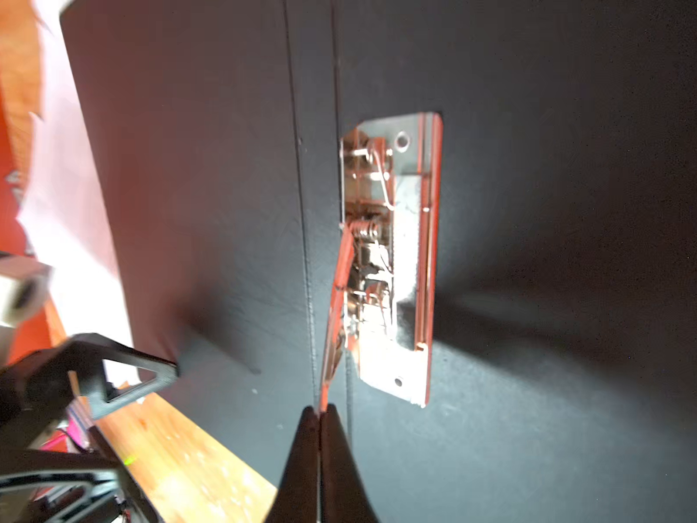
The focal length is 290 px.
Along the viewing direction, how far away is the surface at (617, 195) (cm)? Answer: It's roughly 8.2 centimetres from the lens.
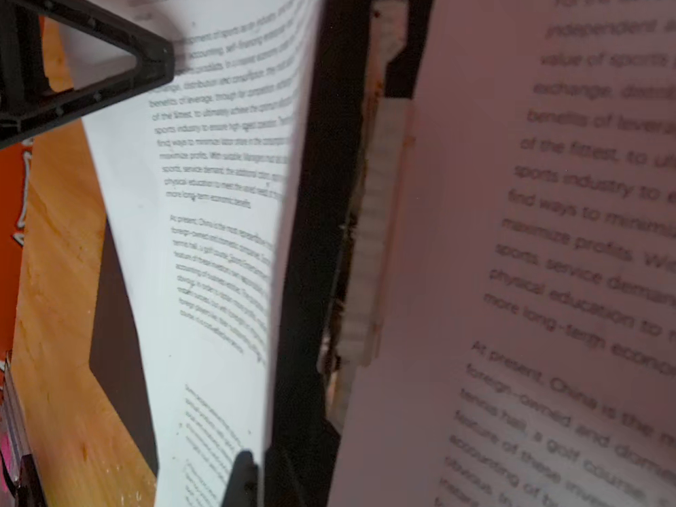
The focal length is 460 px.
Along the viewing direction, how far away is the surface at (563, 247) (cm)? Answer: It's roughly 12.0 centimetres from the lens.
